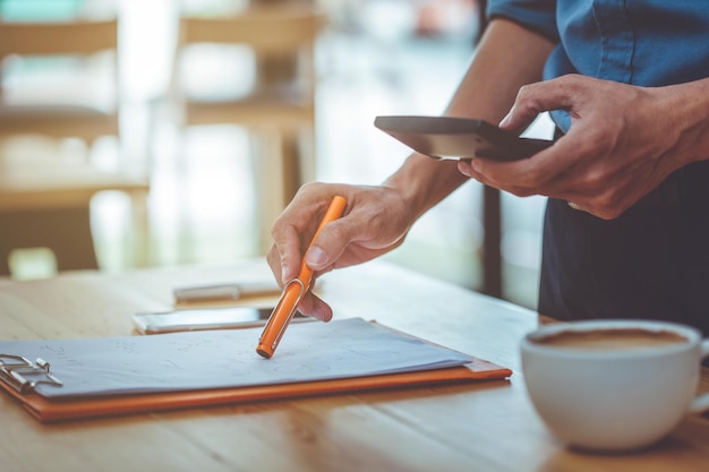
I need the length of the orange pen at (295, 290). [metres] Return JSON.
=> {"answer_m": 0.13}
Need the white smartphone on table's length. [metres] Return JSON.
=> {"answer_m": 0.14}
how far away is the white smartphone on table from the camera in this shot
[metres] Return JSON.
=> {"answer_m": 1.39}
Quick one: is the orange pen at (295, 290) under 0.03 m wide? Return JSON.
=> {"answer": true}
